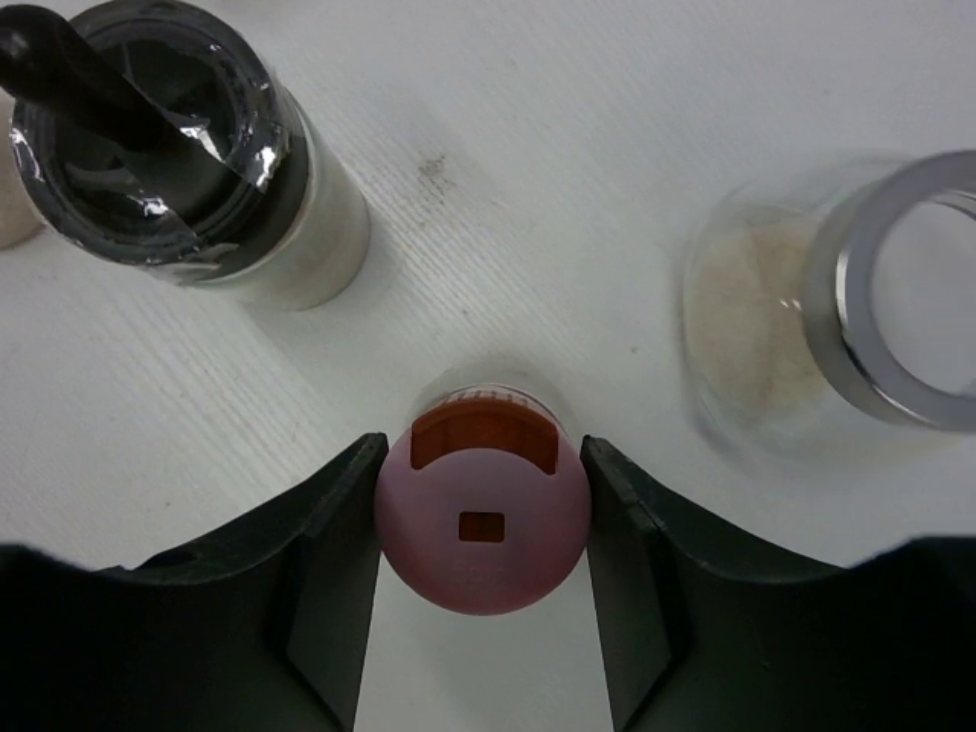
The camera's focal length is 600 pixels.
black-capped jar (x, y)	(166, 139)
